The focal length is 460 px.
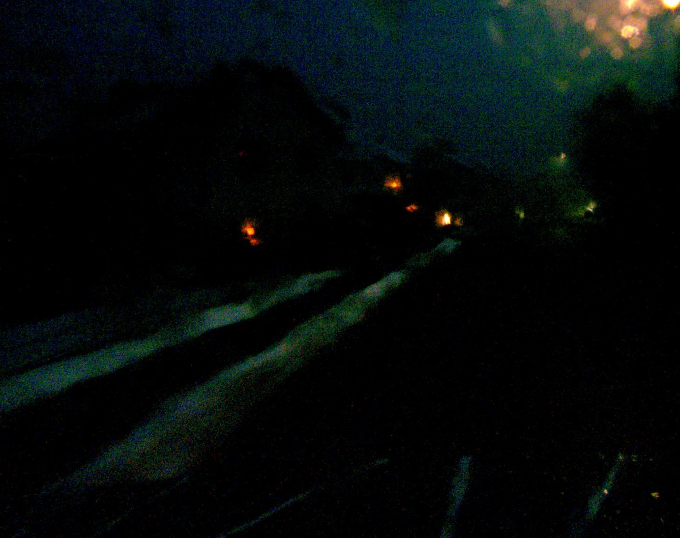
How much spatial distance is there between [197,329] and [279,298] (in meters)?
2.52

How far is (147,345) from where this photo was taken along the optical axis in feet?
23.1

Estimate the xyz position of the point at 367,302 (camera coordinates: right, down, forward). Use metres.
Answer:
(0.58, 0.63, 9.14)

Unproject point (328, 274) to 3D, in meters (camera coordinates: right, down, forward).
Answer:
(-0.21, 0.12, 13.19)

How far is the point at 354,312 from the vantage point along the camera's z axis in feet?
27.0

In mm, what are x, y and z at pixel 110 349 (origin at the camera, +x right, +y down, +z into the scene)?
(-2698, 962, 6876)

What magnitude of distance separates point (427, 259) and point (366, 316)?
8162mm

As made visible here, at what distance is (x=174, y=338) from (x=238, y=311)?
1.65 metres

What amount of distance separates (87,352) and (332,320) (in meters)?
3.04

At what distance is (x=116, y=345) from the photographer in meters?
6.66

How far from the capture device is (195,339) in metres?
7.29

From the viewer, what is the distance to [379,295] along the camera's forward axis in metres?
9.85

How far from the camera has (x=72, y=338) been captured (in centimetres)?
894

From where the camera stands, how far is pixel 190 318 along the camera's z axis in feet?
27.1

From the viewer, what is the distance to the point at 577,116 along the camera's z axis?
129ft

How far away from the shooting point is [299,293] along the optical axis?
34.5 feet
